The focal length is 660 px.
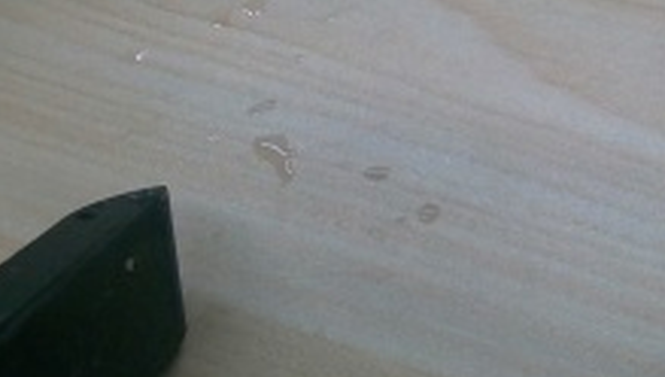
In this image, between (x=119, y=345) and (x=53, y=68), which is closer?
(x=119, y=345)

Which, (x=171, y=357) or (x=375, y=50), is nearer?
(x=171, y=357)

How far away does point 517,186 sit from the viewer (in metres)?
0.103

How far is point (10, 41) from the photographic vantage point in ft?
0.428

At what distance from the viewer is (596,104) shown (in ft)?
0.350

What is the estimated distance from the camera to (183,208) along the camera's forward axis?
110 mm

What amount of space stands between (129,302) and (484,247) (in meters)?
0.050

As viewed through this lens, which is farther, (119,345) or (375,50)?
(375,50)

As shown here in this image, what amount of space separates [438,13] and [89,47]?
0.064 meters

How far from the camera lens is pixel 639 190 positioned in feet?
0.325

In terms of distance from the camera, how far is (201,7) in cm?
12.8

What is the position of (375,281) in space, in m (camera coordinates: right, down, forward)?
(0.007, 0.014, 0.099)

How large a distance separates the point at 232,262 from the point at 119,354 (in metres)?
0.031

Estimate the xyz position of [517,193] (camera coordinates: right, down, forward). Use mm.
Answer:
(30, 1, 102)

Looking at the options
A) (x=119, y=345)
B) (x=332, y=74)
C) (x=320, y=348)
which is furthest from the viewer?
(x=332, y=74)

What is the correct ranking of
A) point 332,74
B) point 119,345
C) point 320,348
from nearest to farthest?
point 119,345 → point 320,348 → point 332,74

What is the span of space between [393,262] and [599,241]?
1.25 inches

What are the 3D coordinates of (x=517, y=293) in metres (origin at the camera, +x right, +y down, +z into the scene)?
(0.027, 0.016, 0.095)

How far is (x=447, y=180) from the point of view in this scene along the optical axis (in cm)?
10.5

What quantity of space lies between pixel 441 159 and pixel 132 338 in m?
0.054

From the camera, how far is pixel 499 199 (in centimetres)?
10.2

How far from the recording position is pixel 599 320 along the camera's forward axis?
0.091 metres

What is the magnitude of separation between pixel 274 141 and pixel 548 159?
45mm
